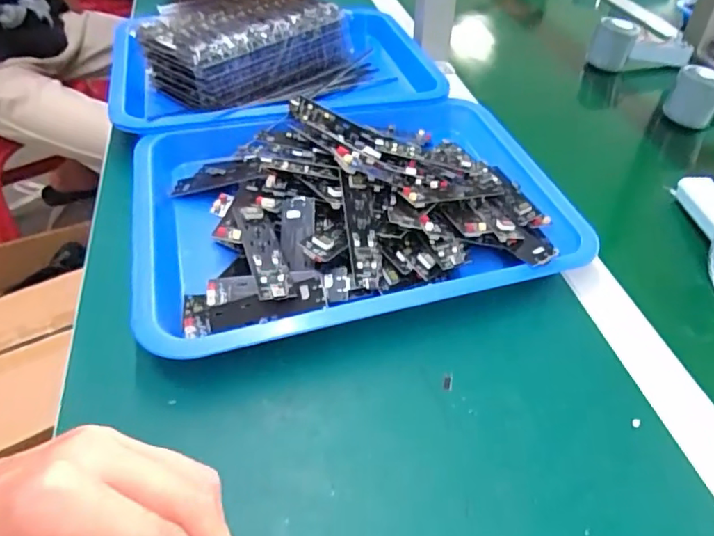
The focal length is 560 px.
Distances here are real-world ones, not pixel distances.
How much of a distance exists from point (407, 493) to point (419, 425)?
0.04 metres

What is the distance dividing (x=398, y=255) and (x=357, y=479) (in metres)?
0.15

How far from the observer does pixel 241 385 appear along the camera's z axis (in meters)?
0.36

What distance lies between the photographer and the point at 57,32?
1.16 metres

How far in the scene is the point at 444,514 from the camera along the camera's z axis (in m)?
0.30

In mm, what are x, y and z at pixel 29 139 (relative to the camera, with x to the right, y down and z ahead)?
(-572, -231, 1050)

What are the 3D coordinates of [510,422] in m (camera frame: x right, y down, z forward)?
(0.094, 0.093, 0.338)

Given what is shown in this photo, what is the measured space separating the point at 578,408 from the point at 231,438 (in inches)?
8.30

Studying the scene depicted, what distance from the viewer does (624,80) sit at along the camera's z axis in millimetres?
721

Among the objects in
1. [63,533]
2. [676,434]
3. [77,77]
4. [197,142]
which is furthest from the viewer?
[77,77]

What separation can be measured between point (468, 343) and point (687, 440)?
0.488 feet

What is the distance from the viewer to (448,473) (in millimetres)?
315

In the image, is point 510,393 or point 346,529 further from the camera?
point 510,393

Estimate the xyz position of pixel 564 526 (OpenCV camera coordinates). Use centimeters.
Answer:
(11.0, 13.6, 29.6)

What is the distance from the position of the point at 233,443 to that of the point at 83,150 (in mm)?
872

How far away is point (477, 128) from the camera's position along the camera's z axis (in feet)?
1.80

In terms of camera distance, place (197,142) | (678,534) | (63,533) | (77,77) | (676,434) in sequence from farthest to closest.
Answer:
(77,77), (197,142), (676,434), (678,534), (63,533)

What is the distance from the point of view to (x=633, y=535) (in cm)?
29.4

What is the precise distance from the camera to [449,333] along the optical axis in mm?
394

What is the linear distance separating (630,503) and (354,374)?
17.6cm

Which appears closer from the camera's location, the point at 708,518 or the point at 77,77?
the point at 708,518

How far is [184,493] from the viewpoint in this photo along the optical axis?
0.760ft

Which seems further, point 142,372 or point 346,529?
point 142,372
